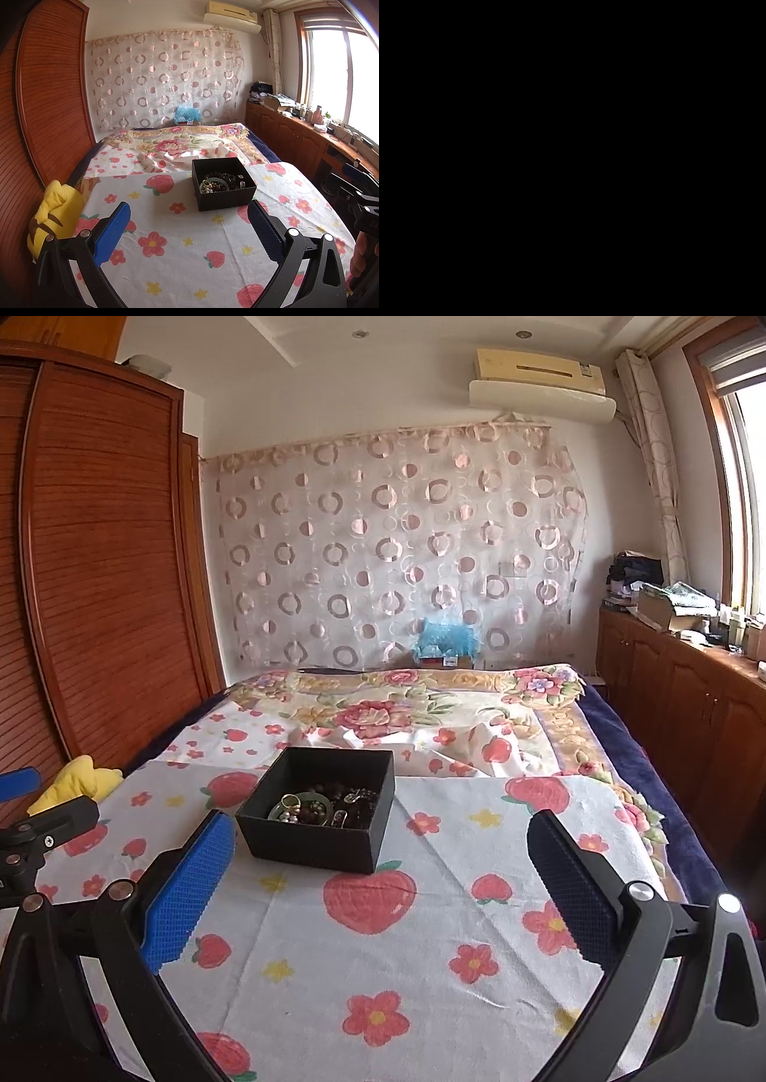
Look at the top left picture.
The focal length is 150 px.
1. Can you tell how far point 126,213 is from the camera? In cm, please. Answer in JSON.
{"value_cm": 10.1}
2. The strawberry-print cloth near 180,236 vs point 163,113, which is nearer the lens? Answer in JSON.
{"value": "strawberry-print cloth near 180,236"}
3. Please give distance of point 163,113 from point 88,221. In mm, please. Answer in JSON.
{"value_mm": 1978}
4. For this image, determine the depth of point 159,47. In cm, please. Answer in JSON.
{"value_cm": 151.3}
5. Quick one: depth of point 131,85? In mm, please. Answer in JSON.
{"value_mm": 1734}
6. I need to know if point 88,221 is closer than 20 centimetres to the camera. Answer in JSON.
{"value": false}
